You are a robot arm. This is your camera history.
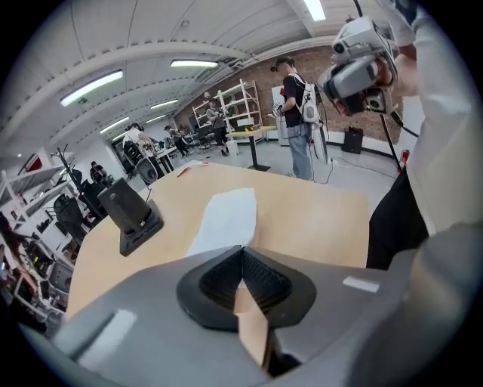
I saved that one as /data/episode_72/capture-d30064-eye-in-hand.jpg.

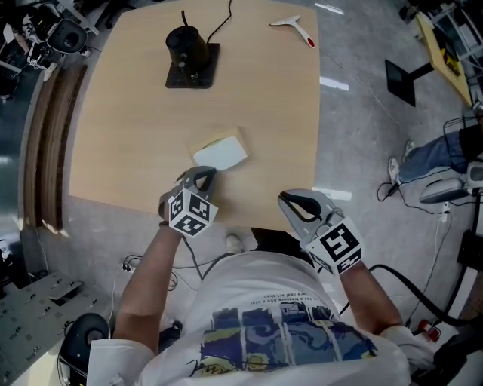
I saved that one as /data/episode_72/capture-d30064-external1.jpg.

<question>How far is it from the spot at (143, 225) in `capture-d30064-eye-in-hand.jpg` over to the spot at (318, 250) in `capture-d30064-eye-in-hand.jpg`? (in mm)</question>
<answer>roughly 466 mm</answer>
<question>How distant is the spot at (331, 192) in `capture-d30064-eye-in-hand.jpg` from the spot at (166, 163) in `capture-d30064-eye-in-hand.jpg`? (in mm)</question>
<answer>Just about 3230 mm.</answer>
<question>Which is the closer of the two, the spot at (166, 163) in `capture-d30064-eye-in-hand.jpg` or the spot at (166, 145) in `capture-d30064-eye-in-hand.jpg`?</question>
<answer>The nearer one is the spot at (166, 163) in `capture-d30064-eye-in-hand.jpg`.</answer>
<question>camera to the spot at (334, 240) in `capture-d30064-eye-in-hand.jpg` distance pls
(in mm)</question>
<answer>175 mm.</answer>
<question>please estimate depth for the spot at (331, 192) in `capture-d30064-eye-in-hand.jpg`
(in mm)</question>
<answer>About 269 mm from the camera.</answer>
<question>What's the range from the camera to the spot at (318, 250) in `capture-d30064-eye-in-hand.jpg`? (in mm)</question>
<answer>Somewhere near 172 mm.</answer>
